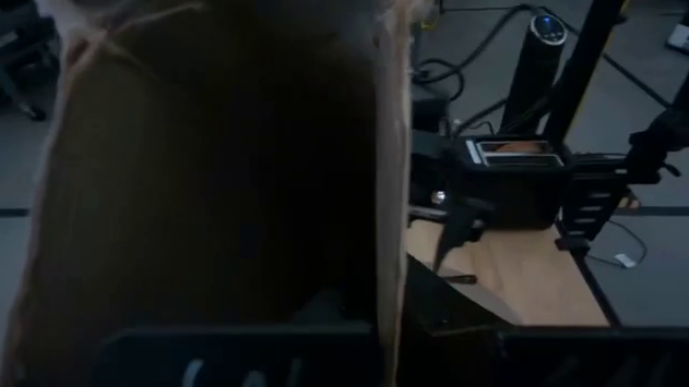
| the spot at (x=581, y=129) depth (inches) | 100.6 |
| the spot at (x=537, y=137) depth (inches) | 28.1 |
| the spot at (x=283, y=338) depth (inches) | 1.4 |
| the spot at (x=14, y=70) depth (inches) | 123.0 |
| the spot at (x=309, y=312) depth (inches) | 2.5 |
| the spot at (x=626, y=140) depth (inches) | 95.6 |
